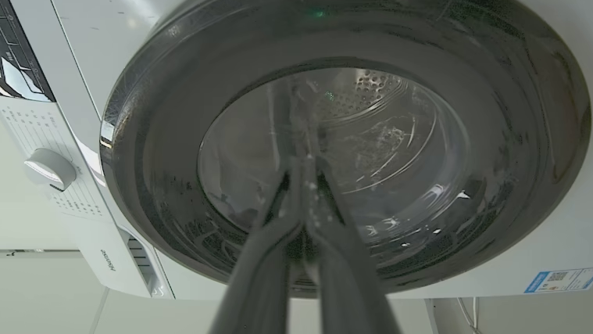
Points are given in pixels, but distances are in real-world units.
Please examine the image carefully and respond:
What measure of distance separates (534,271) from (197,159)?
0.56m

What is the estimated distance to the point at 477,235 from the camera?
0.48m

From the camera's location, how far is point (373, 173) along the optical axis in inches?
19.24

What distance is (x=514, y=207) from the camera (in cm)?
44.1

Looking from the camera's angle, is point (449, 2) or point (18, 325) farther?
point (18, 325)

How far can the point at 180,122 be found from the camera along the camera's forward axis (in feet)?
1.17

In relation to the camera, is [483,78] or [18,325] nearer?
[483,78]

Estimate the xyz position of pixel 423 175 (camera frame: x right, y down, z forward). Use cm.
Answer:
(15.7, 1.0, 47.9)

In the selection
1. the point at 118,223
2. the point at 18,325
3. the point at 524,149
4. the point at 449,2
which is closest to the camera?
the point at 449,2

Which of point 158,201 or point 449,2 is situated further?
point 158,201

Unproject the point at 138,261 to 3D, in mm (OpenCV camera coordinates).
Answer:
(-239, 142, 587)

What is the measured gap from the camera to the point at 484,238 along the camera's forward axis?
483 mm

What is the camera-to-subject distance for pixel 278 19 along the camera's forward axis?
0.921 ft

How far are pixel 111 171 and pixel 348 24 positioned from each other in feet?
0.89

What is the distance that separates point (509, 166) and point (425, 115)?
0.10 metres

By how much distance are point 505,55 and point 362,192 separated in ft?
0.85

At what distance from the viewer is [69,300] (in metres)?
1.47

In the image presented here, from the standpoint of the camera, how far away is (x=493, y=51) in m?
0.30

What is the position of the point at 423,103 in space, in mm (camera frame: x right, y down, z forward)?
(132, -66, 398)

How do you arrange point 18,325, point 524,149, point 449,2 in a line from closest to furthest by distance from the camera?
1. point 449,2
2. point 524,149
3. point 18,325

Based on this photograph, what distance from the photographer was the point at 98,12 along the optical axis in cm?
33.4

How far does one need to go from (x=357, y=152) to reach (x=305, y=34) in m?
0.20

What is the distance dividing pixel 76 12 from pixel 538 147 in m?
0.45
